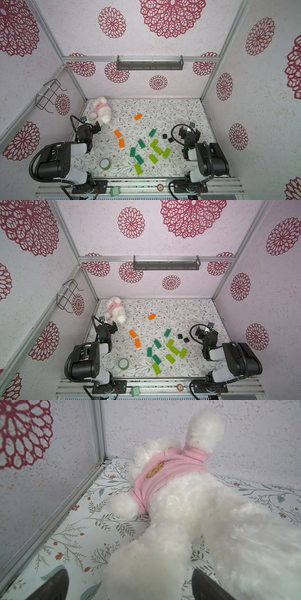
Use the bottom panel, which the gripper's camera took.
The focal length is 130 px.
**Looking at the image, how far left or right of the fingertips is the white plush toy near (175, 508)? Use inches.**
2.3 in right

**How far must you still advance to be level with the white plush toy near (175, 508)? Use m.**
about 0.089 m

